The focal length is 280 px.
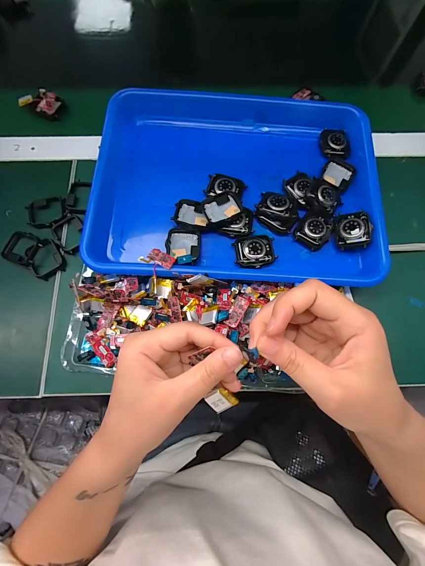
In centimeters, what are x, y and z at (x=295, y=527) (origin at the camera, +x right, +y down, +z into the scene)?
(7.0, 20.6, 23.3)

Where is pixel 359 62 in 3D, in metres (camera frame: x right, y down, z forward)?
(0.906, -1.359, 1.707)

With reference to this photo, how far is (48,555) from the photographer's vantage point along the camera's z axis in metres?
0.235

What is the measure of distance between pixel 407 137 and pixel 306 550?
19.33 inches

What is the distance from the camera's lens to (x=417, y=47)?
51.79 inches

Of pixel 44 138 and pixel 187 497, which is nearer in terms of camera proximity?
pixel 187 497

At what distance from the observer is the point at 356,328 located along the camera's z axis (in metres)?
0.169

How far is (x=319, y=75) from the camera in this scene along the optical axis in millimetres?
1842

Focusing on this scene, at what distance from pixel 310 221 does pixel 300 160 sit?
0.302 ft

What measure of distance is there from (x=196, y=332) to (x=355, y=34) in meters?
2.275

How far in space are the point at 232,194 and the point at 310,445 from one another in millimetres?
337

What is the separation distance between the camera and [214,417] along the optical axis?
1.431 feet

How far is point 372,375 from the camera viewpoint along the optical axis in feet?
0.550

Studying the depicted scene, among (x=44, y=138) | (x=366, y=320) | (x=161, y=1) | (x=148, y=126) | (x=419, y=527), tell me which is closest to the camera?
(x=366, y=320)

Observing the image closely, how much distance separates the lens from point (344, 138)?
1.187ft

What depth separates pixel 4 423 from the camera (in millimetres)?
763

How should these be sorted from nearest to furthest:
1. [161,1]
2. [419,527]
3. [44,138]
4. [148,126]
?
1. [419,527]
2. [148,126]
3. [44,138]
4. [161,1]

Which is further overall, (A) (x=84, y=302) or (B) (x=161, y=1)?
(B) (x=161, y=1)

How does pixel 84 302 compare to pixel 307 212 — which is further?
pixel 307 212

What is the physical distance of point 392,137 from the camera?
39.9 centimetres

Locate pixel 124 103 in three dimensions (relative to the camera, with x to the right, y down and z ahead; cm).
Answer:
(-10.8, -22.0, 33.9)

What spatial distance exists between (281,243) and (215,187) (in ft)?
0.331

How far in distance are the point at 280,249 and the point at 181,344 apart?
17.8cm
